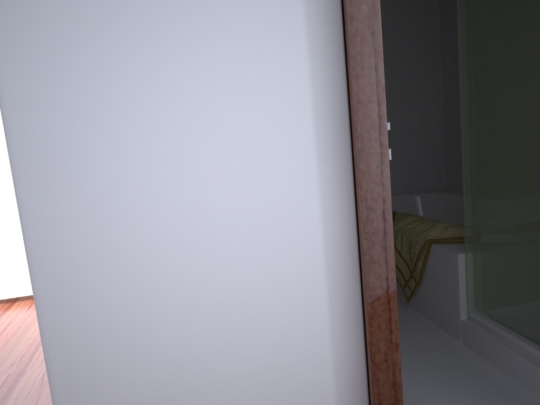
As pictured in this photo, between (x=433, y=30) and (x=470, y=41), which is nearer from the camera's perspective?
(x=470, y=41)

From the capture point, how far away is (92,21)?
37.7 inches

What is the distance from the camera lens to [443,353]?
2.20m

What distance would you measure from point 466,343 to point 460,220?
1.57 m

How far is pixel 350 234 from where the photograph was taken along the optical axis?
1.13 metres

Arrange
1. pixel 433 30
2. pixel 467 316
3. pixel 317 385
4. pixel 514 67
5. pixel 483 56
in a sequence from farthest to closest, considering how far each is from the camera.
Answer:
1. pixel 433 30
2. pixel 467 316
3. pixel 483 56
4. pixel 514 67
5. pixel 317 385

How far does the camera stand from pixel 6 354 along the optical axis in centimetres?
265

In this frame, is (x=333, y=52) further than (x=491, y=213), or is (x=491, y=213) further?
(x=491, y=213)

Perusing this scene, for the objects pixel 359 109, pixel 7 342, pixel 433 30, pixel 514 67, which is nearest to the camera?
pixel 359 109

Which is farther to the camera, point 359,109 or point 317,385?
point 317,385

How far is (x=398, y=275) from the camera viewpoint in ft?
9.00

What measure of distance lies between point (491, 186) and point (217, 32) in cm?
148

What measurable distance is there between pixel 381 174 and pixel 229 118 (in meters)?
0.37

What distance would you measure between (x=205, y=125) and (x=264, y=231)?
0.28 metres

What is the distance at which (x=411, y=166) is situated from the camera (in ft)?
13.2

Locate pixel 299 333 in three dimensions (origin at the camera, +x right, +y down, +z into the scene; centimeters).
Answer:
(7, 32, 114)

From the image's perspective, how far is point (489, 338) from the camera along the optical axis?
80.7 inches

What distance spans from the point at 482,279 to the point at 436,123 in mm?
2192

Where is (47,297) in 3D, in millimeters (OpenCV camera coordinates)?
(-480, 204, 1008)

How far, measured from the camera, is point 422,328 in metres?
2.48

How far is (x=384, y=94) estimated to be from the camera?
3.46 feet

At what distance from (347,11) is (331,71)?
130 millimetres

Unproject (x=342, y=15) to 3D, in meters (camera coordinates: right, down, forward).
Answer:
(0.18, -0.46, 1.15)
